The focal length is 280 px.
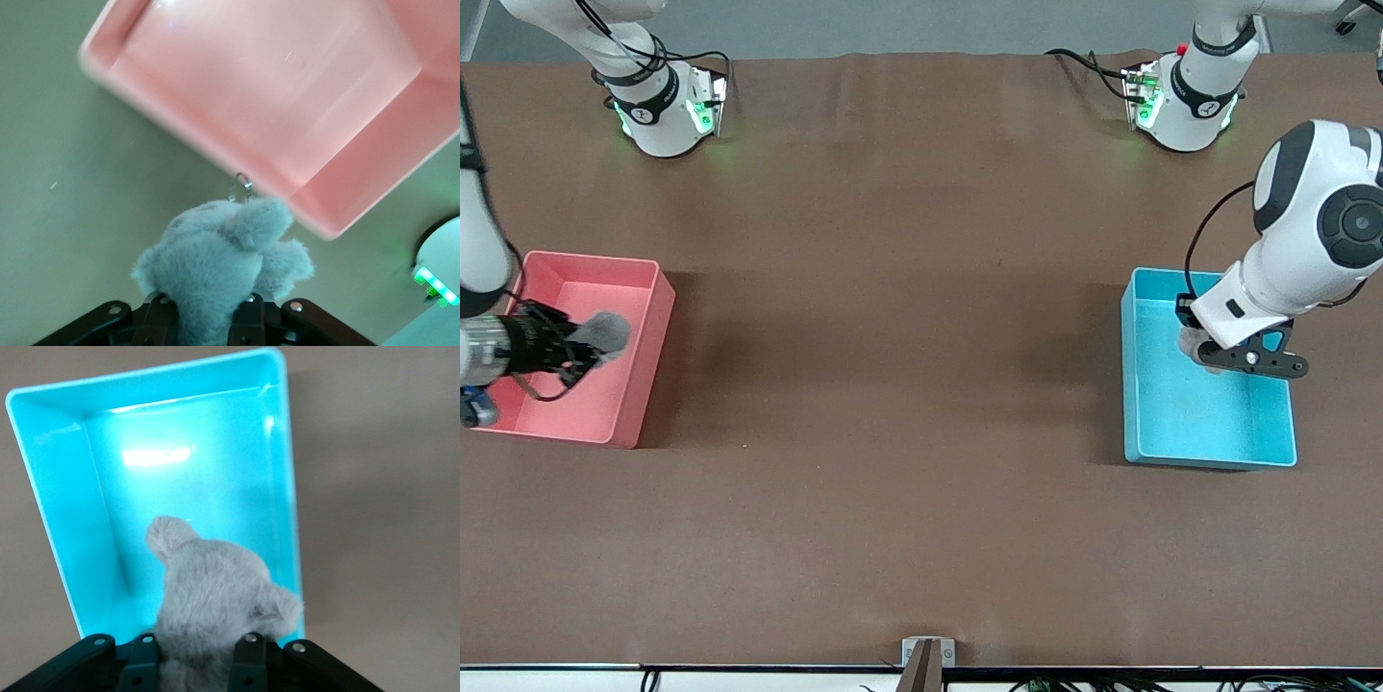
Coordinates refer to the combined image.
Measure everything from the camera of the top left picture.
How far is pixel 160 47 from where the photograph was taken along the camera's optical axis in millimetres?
286

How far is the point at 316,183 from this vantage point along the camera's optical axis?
0.398 m

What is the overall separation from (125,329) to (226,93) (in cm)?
26.9

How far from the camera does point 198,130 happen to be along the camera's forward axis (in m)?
0.266

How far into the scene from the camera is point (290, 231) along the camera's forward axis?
45.8 centimetres

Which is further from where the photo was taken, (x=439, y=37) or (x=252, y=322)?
(x=439, y=37)

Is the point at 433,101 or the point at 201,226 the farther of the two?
the point at 433,101

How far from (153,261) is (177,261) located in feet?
0.059

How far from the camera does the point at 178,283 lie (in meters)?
0.116

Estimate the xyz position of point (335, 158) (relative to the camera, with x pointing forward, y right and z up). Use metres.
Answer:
(0.395, 0.148, 0.023)

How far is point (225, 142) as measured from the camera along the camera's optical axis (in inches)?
12.02

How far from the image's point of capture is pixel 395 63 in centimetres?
34.4

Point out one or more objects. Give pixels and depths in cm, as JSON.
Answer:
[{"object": "pink bin", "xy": [288, 107], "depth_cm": 34.7}]

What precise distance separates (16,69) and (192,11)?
183mm

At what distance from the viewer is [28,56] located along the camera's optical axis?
269 mm

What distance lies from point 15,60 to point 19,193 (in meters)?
0.158

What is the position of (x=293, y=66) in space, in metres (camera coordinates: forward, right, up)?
(0.322, 0.072, 0.125)

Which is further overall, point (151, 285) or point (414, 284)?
point (414, 284)
